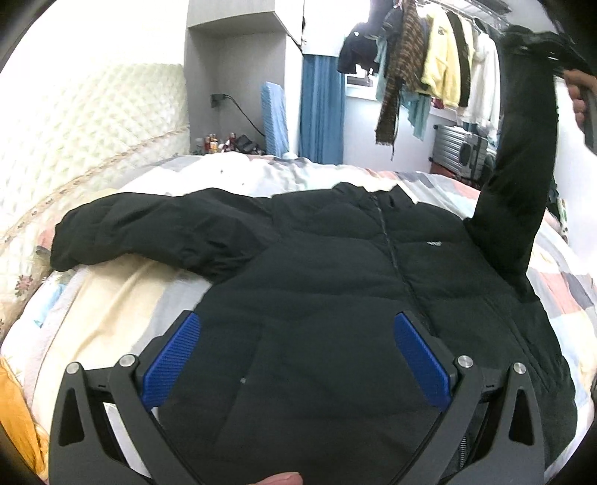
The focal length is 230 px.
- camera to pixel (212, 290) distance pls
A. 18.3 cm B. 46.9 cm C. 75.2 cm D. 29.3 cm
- D
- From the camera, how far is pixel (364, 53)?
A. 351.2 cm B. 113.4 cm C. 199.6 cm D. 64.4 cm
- B
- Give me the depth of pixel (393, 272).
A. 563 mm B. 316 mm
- B
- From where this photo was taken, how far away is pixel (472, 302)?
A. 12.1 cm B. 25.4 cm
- B
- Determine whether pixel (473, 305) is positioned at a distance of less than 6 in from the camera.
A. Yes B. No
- B
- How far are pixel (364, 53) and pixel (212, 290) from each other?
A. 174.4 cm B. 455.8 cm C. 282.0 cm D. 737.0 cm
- A
